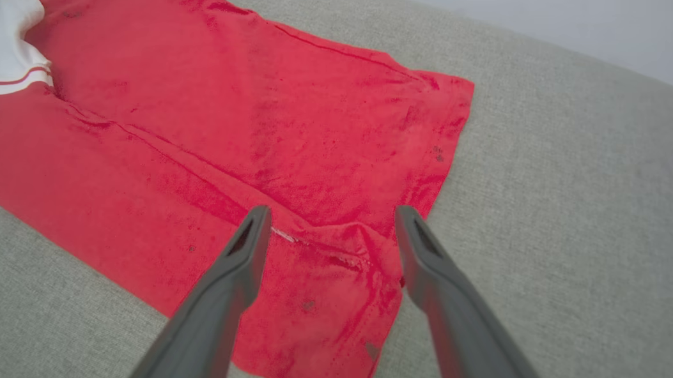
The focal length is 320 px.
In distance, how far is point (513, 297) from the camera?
17.8cm

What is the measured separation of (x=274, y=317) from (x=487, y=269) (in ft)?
0.411

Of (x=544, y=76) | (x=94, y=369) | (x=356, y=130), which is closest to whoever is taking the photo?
(x=94, y=369)

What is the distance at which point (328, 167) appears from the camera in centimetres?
20.7

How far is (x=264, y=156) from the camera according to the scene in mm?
208

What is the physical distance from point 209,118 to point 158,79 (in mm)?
63

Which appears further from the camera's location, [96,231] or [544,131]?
[544,131]

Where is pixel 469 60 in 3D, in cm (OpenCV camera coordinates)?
(11.4, -11.1, 27.4)

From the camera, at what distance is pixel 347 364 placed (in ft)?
0.506

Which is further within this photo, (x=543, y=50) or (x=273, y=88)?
(x=543, y=50)

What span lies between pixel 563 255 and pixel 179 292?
227 millimetres

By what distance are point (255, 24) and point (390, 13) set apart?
0.131 meters

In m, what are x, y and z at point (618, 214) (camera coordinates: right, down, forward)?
(0.189, 0.017, 0.208)

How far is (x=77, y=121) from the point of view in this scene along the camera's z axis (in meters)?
0.217

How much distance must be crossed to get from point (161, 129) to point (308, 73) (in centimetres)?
11.7

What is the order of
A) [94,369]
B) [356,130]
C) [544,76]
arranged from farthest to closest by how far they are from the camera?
[544,76] > [356,130] > [94,369]

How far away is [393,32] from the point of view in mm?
289

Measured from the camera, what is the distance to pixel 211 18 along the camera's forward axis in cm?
27.1

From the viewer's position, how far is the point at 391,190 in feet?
0.656

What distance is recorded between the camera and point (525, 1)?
1.386ft

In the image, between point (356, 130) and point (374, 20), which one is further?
point (374, 20)

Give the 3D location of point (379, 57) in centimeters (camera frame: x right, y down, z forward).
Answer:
(3.4, -10.7, 25.6)

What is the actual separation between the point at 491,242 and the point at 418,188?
55 millimetres
